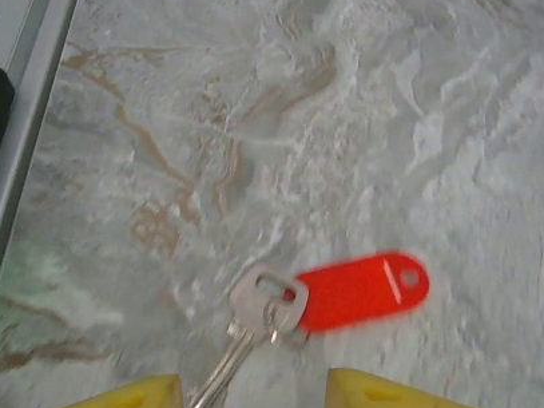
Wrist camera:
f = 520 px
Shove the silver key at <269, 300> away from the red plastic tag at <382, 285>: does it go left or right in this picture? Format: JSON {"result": "left"}
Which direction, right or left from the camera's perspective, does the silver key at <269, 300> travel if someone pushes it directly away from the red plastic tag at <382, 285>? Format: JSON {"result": "left"}
